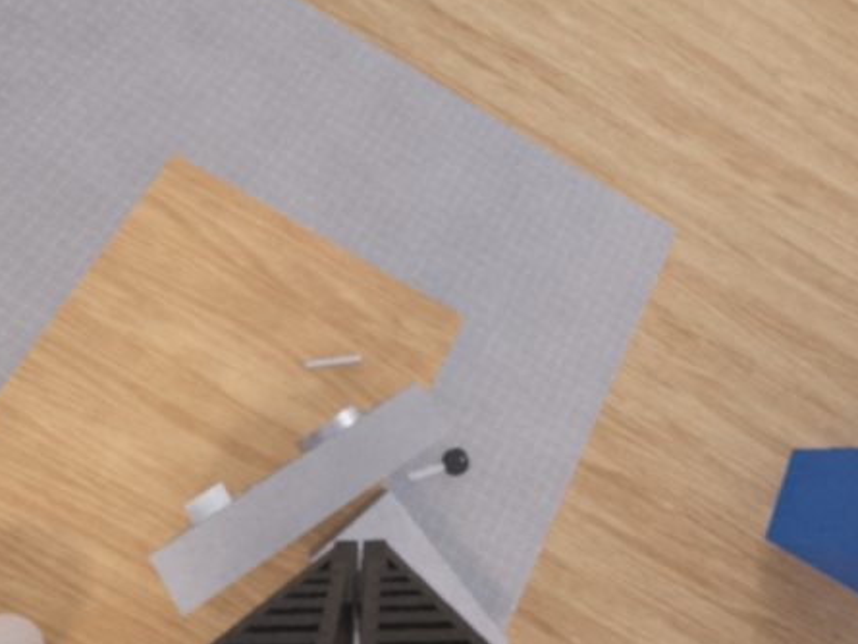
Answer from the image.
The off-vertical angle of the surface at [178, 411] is 90°.
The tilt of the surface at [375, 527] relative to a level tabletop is 0°.
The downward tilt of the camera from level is 70°.
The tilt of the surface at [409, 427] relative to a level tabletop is 0°.
